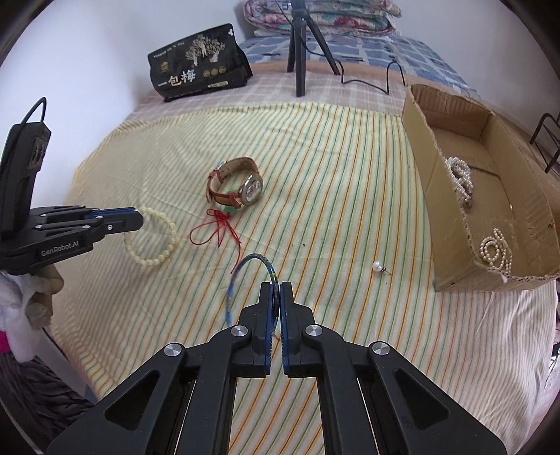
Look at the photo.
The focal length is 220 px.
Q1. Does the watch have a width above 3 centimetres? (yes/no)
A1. Yes.

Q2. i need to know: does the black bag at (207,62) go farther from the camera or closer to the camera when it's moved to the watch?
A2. Closer.

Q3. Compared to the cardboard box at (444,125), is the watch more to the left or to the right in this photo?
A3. Left.

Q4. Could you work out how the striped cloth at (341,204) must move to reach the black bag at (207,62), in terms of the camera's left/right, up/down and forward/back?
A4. Left 20.6 centimetres; up 33.3 centimetres; forward 13.7 centimetres.

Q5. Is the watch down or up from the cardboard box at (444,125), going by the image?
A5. Down.

